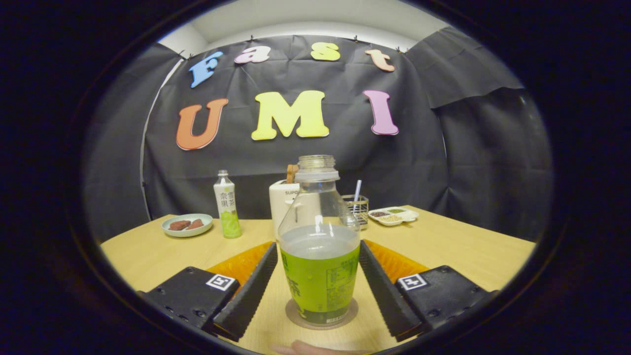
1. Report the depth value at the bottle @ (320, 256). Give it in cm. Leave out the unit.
10.1
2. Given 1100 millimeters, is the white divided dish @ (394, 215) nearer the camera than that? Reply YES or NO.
YES
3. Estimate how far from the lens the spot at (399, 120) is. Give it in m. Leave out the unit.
0.724
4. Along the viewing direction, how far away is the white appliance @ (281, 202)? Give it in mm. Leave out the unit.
351
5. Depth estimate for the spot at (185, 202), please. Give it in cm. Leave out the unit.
54.3
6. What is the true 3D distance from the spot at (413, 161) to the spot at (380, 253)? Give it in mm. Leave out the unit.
792
